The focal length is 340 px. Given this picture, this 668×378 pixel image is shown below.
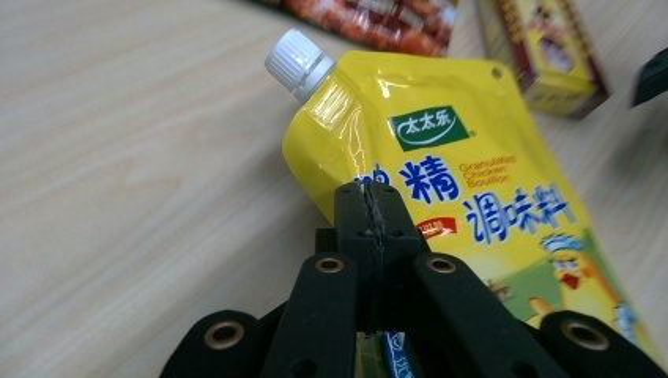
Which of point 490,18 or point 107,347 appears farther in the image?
point 490,18

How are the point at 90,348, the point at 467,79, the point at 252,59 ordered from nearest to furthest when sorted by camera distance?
the point at 90,348
the point at 467,79
the point at 252,59

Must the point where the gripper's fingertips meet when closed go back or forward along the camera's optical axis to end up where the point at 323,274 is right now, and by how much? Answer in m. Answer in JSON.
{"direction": "back", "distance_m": 0.044}

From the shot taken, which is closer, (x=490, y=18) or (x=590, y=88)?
(x=590, y=88)

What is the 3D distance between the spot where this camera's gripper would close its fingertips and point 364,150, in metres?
0.024

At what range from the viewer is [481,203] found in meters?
0.133

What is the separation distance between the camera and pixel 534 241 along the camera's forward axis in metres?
0.133

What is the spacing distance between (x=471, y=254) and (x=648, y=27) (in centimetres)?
31.6

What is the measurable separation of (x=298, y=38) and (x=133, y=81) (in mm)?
93

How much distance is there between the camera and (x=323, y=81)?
13.5 cm

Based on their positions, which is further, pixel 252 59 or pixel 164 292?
pixel 252 59

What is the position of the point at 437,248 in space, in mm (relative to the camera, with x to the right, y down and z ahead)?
(31, 18, 102)

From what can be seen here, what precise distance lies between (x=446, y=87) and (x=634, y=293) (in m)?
0.133

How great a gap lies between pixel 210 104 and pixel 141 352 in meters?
0.113

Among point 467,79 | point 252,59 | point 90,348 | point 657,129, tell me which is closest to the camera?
point 90,348

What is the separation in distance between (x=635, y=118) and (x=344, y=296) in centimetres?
26.6

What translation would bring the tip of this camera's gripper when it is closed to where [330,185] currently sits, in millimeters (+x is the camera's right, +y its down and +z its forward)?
(-12, -8, 7)

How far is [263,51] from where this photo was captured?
196mm

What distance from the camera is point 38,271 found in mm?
124

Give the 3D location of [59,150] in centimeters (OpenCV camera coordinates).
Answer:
(-11.9, -1.6, 14.7)

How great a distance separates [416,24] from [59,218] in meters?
0.220

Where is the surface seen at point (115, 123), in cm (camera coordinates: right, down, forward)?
(-10.1, -3.0, 15.8)

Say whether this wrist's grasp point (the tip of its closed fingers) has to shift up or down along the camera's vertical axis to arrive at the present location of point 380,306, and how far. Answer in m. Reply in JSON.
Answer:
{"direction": "down", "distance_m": 0.022}

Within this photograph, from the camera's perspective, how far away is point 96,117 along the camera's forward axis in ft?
0.518

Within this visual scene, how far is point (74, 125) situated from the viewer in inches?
6.06

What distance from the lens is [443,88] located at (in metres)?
0.161

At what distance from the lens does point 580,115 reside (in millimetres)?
211
